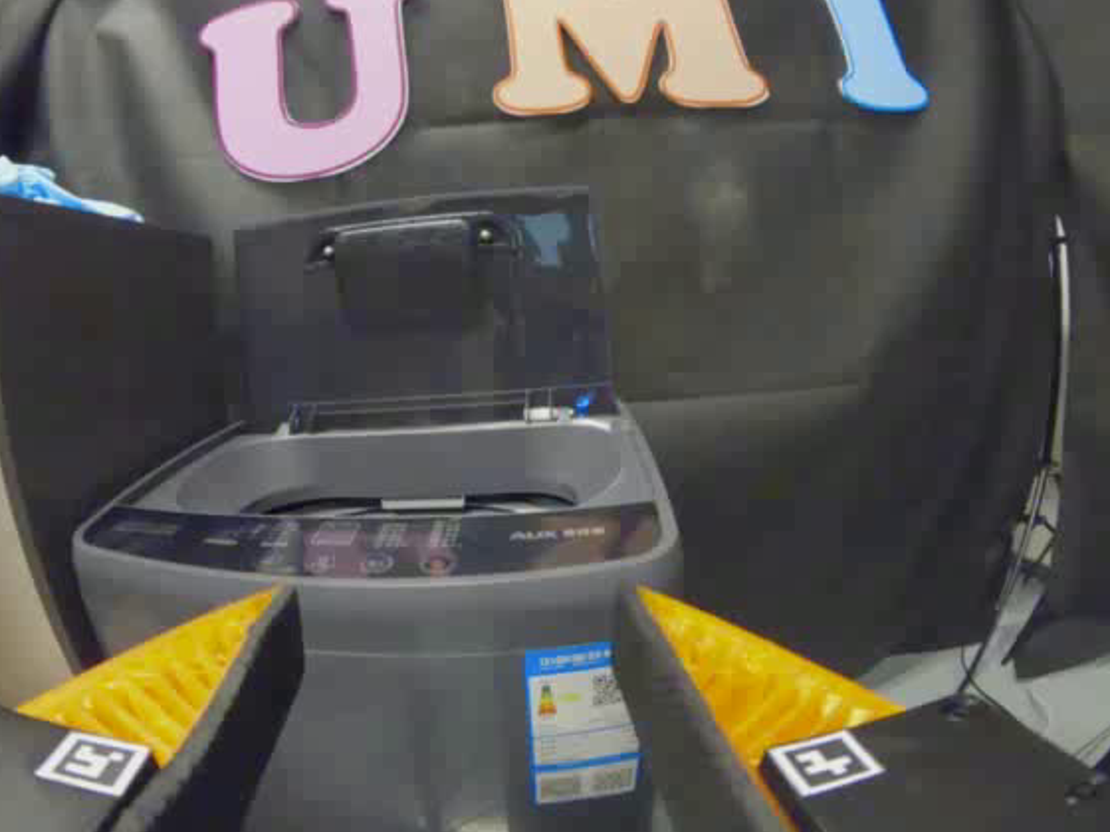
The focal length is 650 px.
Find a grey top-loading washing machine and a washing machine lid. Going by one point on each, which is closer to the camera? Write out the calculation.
Grey top-loading washing machine: at (466, 456), depth ≈ 47.2 cm
Washing machine lid: at (423, 302), depth ≈ 57.4 cm
Depths: 47.2 < 57.4
Closer: grey top-loading washing machine
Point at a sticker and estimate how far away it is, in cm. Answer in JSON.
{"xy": [571, 688], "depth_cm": 26.7}
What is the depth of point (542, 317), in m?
0.570
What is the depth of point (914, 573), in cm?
74.9
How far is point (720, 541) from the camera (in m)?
0.744
